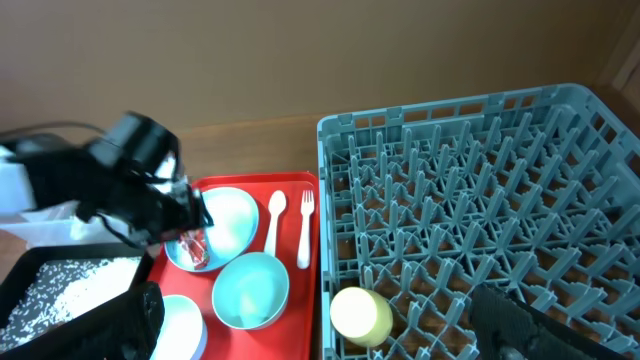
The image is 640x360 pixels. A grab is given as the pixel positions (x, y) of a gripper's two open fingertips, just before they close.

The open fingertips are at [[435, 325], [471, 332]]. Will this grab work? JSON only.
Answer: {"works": false, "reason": "misses"}

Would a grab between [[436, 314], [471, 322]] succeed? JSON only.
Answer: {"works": true}

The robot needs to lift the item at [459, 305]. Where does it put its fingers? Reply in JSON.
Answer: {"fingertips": [[444, 302], [469, 319]]}

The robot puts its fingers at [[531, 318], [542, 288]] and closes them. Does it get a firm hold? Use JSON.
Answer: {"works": true}

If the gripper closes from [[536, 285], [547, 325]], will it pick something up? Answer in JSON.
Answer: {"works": true}

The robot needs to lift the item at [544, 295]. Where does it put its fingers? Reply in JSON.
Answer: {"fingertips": [[527, 294], [556, 316]]}

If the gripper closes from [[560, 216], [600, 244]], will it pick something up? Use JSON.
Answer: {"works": true}

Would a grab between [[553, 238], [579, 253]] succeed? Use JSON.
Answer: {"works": false, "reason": "misses"}

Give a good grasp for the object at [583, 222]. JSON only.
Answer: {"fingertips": [[568, 221], [595, 237]]}

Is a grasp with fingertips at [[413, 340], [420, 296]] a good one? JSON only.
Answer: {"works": true}

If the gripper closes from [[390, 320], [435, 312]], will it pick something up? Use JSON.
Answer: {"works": false, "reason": "blocked"}

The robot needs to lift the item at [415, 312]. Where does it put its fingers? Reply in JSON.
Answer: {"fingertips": [[408, 338], [417, 295]]}

